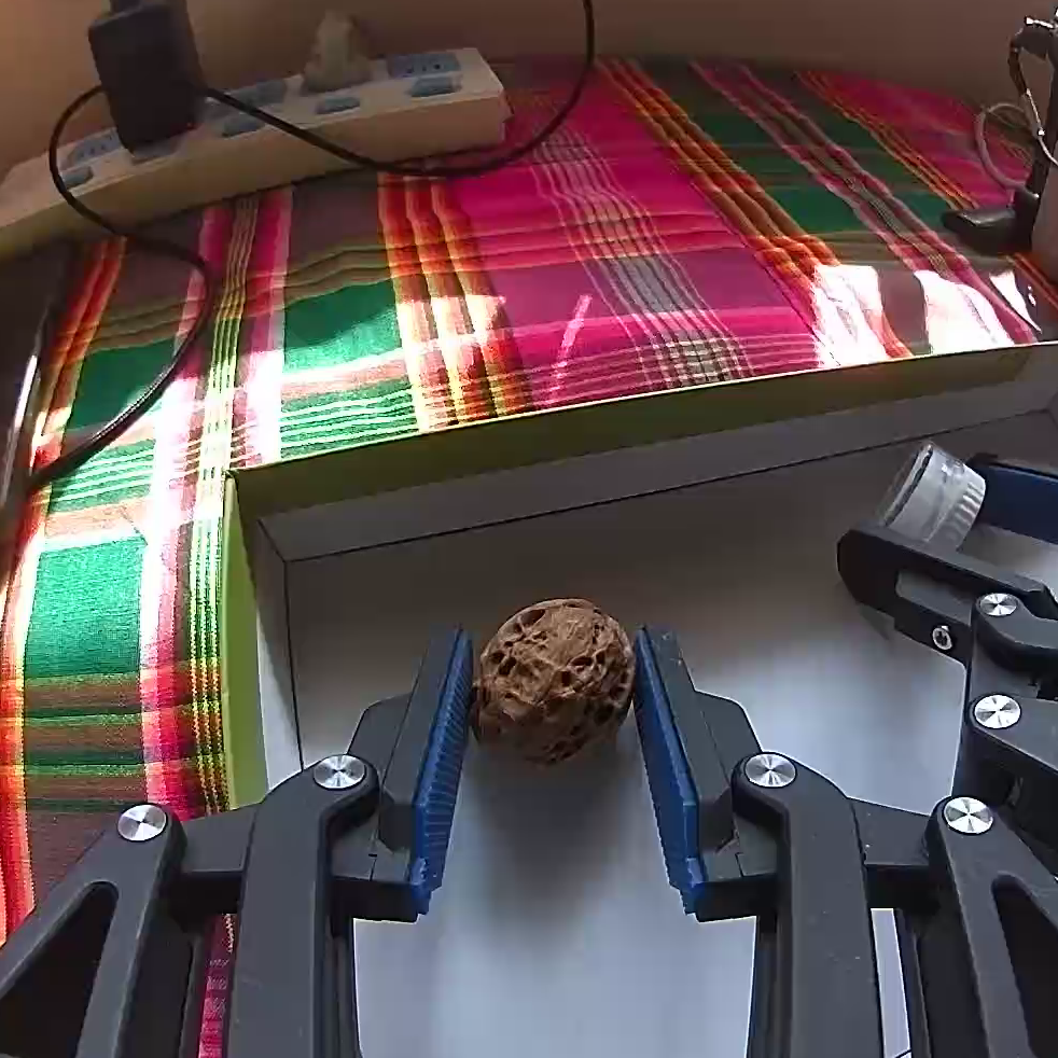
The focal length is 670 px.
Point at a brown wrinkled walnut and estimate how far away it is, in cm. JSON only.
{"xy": [553, 680], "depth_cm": 10.2}
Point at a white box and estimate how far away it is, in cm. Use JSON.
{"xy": [658, 434], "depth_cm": 13.8}
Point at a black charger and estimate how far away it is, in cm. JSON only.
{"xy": [145, 61], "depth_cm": 19.9}
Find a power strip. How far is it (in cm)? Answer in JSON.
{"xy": [248, 143], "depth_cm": 22.6}
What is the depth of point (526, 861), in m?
0.108
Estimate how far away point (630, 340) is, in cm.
18.6
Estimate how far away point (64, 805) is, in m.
0.104
